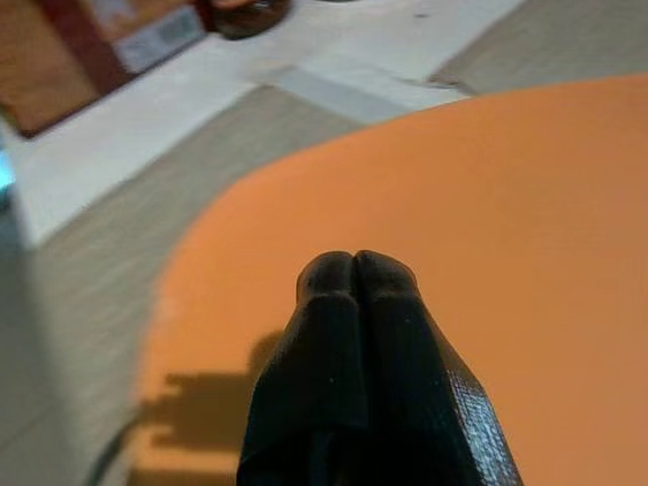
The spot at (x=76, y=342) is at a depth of 19.0 cm.
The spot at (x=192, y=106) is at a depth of 29.5 cm.
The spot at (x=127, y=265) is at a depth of 21.1 cm.
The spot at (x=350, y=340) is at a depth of 6.8 cm.
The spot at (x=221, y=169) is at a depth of 23.6 cm.
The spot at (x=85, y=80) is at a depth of 33.0 cm.
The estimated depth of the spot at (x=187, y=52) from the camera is 35.4 cm.
